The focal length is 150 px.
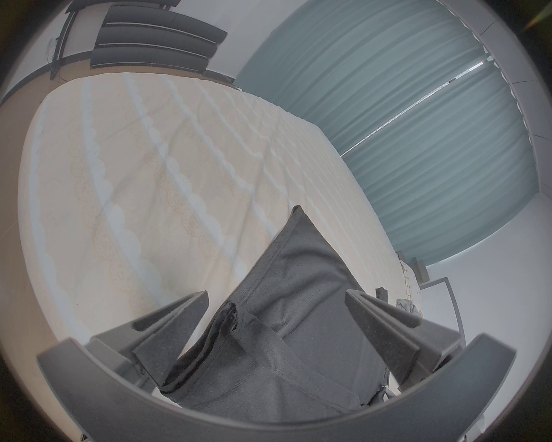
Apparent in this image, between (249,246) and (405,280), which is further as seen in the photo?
(405,280)

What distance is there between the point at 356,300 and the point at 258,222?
0.149 metres

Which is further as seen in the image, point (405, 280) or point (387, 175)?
point (387, 175)

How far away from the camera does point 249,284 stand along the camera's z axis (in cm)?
15.0

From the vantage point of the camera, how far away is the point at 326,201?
39.7cm

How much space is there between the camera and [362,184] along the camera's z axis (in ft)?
4.450

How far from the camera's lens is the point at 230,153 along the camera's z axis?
22.0 cm

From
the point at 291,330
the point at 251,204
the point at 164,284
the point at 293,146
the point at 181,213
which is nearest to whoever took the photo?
the point at 164,284

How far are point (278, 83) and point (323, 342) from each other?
2.005 metres

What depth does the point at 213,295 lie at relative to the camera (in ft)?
0.401

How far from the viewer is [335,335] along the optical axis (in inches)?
7.71

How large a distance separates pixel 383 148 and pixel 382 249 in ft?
3.326

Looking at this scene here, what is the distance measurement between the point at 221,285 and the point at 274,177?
0.676 feet

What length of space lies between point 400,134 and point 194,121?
1615 mm

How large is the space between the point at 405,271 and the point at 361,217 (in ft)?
3.576

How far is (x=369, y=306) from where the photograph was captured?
0.065 meters

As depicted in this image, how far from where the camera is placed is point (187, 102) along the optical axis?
7.77 inches

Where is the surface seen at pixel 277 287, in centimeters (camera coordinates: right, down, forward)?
(0.3, 7.8, 16.9)

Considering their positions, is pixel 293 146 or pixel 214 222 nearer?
pixel 214 222

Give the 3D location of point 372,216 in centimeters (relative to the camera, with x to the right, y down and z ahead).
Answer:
(65.3, -3.3, 89.0)

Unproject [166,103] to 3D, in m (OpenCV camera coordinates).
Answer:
(-0.172, -0.187, 0.164)

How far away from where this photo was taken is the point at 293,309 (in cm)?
16.9

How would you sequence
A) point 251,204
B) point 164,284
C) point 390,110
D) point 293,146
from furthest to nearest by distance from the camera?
point 390,110
point 293,146
point 251,204
point 164,284
